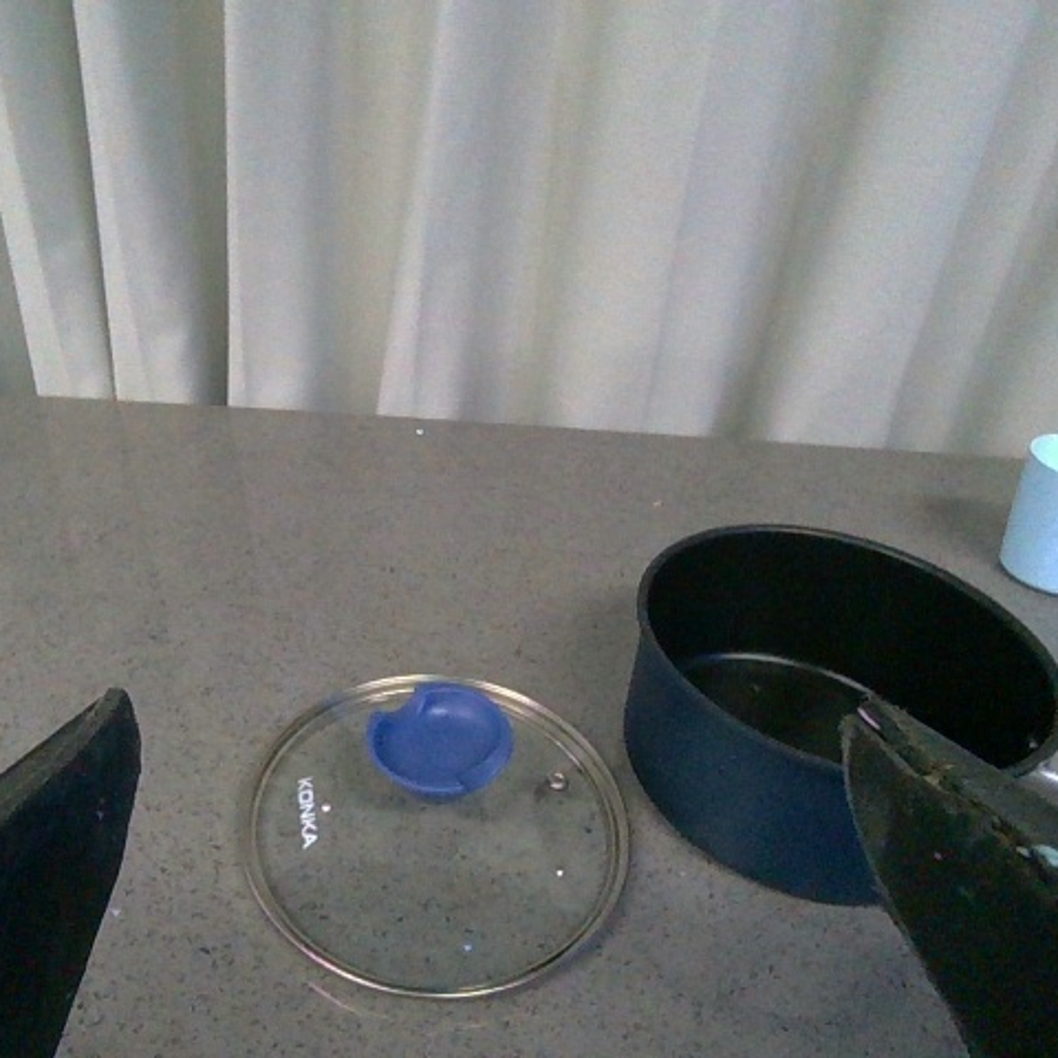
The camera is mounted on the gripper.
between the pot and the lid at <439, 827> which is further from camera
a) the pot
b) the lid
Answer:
a
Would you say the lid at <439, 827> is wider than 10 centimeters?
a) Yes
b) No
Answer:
a
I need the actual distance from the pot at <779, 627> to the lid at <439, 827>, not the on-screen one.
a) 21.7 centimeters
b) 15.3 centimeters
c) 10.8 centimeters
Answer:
a
